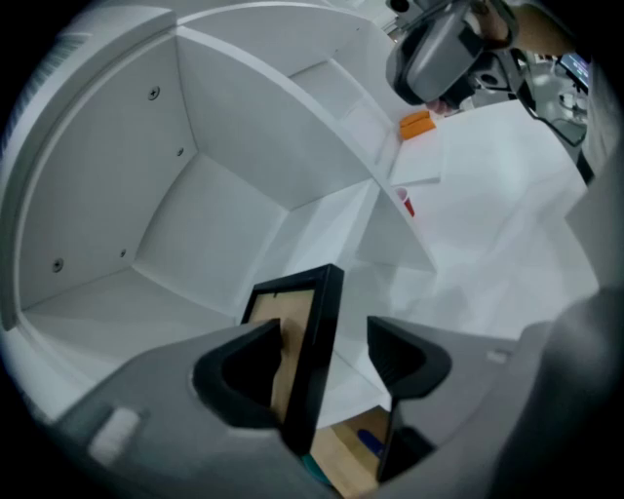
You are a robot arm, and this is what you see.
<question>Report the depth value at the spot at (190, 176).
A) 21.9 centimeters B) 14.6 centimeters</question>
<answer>A)</answer>
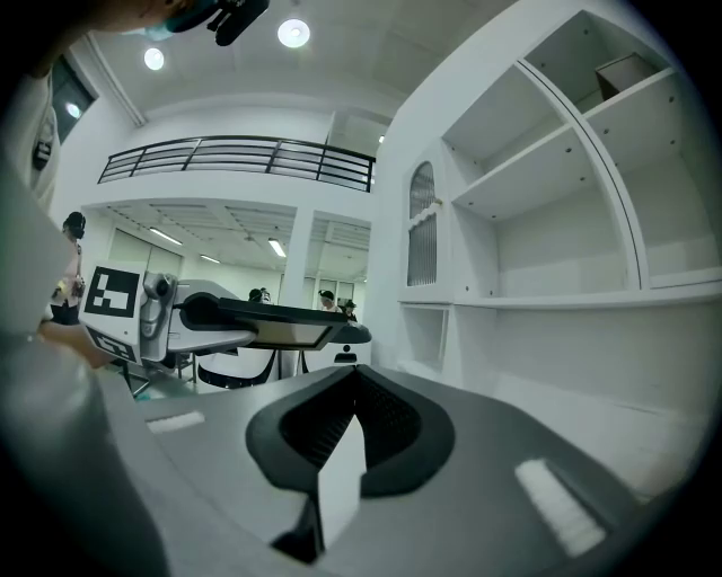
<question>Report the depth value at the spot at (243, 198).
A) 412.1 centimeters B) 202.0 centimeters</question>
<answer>B)</answer>
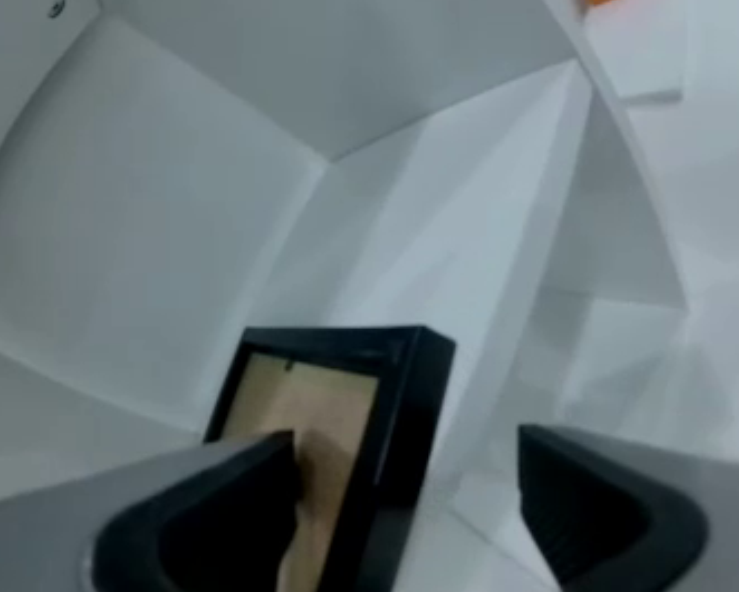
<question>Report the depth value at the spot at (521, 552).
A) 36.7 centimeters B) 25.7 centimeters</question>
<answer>B)</answer>
